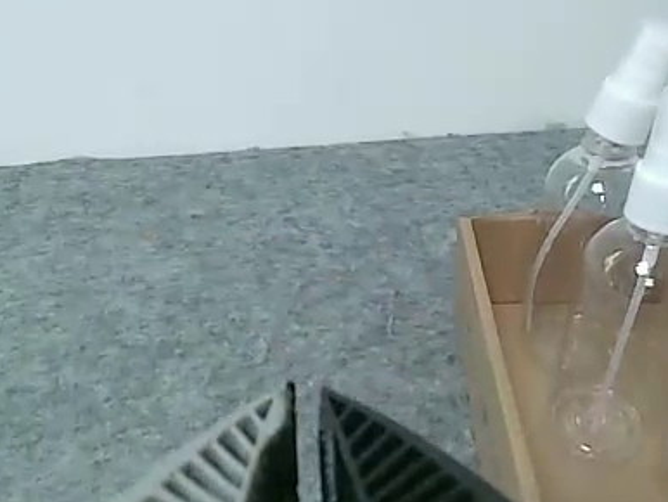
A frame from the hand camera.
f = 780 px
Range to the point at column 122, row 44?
50.4 cm.
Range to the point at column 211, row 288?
42.6 cm.
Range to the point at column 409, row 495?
9.9 cm.
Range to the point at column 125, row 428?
35.2 cm.
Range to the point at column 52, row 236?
46.6 cm.
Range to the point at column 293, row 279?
43.1 cm.
